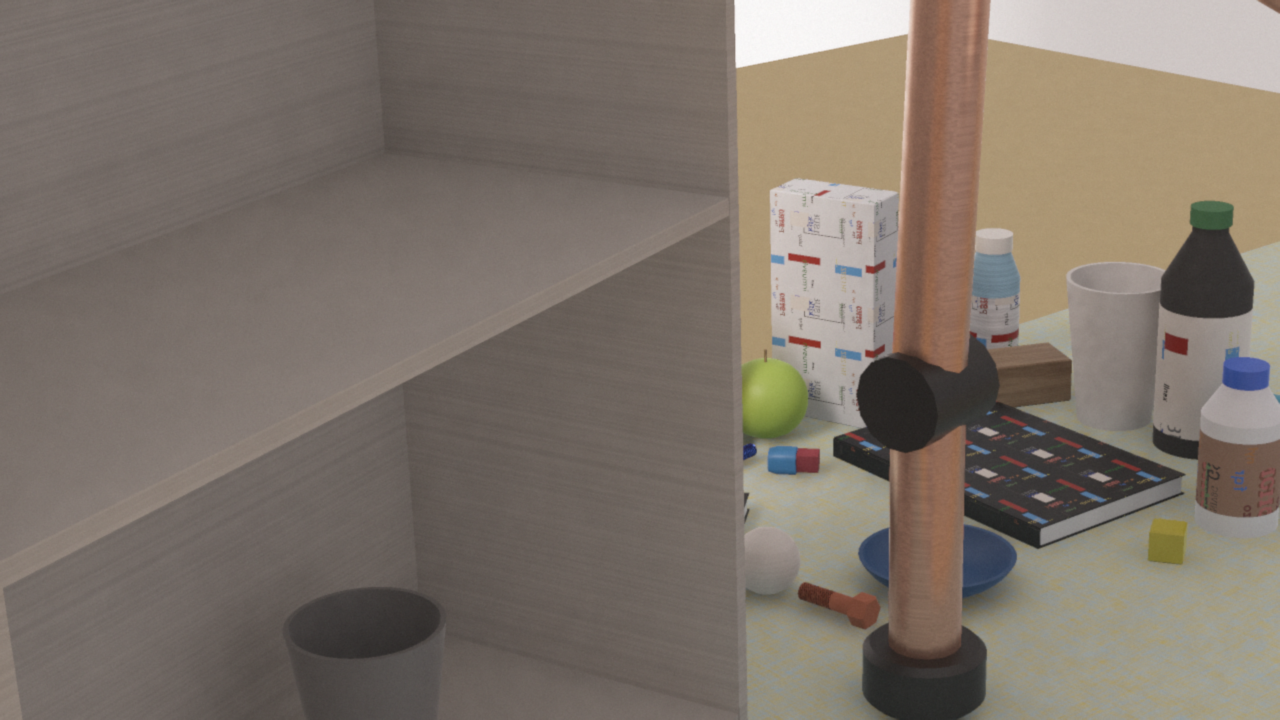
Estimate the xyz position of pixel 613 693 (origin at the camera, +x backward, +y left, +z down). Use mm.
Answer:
(-1215, 15, 193)

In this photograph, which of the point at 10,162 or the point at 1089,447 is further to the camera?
the point at 1089,447

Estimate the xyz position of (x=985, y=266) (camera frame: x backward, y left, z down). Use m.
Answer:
(-1.676, -0.275, -0.074)

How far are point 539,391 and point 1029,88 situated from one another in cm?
581.1

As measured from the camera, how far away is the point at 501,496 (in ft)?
4.040

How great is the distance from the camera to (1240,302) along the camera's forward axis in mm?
1497

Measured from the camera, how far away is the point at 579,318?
3.808 ft

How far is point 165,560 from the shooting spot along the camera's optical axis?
1.093 m

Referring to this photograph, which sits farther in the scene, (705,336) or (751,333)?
(751,333)

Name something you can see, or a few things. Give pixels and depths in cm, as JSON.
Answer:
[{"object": "cup", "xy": [1114, 342], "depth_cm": 156.0}]

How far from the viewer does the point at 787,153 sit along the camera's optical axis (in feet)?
20.001

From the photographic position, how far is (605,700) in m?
1.208

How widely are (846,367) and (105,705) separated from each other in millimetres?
705

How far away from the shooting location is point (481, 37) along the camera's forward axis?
1137 millimetres

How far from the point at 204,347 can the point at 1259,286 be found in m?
1.261

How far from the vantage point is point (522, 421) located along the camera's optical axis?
3.955ft

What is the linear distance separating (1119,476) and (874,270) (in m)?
0.238

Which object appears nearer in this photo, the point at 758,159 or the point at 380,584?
the point at 380,584
